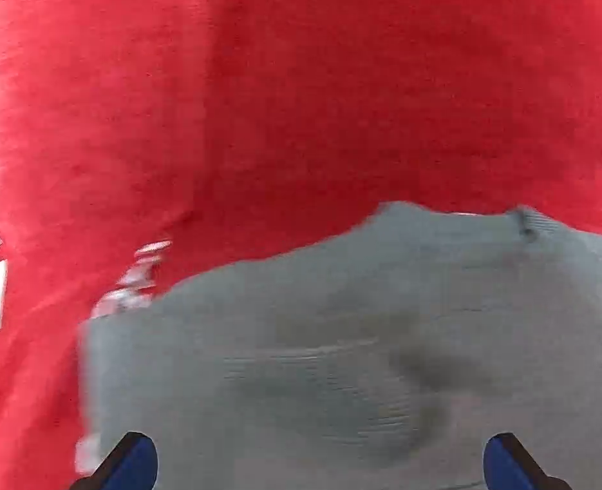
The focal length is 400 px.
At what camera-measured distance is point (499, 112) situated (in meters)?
0.23

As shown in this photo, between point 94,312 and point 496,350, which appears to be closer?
point 496,350

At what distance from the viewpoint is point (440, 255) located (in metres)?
0.24

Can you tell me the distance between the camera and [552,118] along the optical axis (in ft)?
0.76

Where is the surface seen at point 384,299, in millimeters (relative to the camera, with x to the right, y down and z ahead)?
(46, 30, 216)

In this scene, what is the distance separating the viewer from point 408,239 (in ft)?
0.80

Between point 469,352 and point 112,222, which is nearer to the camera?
point 469,352

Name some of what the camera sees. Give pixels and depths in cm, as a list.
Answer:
- sleeve (335, 396): 17.6 cm
- small grey sweater (445, 346): 19.3 cm

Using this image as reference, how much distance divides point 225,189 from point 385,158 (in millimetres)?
105

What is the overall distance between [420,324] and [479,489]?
0.304 feet

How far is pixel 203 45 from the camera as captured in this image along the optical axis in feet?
0.62

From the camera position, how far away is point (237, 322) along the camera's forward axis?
0.21 m

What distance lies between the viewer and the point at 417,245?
24.2 centimetres

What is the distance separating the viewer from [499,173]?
0.857 feet

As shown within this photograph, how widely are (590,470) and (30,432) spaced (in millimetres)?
312

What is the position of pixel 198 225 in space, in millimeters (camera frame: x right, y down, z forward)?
(-71, -15, 273)

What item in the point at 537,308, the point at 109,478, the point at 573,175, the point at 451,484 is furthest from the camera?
the point at 573,175

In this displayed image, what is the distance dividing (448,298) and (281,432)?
0.395ft
